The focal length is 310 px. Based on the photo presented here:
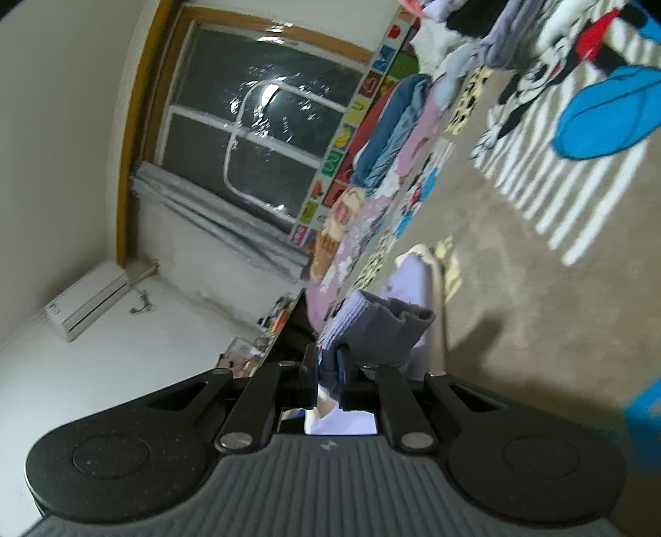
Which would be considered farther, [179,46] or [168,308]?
[168,308]

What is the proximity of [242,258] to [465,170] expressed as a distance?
1.82 meters

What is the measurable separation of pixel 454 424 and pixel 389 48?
67.89 inches

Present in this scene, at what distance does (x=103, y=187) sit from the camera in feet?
6.12

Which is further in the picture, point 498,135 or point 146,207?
point 146,207

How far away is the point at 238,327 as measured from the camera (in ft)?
8.14

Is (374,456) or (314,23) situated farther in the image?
(314,23)

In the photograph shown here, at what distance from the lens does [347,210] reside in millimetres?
1394

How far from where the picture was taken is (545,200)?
0.15m

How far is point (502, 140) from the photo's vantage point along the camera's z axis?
0.26 m

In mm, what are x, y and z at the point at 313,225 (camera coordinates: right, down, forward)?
(-81, -328, 1891)

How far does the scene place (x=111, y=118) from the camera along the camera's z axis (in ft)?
5.21

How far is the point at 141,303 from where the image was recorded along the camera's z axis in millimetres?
2229

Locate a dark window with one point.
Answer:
[265, 132]

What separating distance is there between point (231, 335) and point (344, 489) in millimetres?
2512

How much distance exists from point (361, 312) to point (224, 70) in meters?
2.10

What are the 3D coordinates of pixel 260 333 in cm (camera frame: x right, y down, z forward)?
(-55.2, 46.0, 249.5)

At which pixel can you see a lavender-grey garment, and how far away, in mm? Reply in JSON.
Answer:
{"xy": [384, 331], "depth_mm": 134}

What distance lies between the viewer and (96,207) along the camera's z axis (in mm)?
1884
